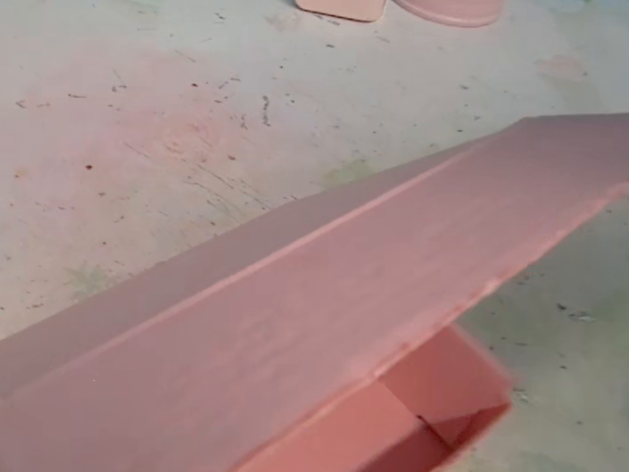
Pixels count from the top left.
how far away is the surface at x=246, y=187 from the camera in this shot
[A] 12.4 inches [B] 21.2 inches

A

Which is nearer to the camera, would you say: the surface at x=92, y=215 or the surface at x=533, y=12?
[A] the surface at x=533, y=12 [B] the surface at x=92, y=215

B

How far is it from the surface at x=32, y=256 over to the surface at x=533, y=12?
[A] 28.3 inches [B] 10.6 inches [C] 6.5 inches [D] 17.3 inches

D

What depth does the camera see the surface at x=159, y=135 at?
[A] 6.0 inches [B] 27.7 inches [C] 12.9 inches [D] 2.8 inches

C

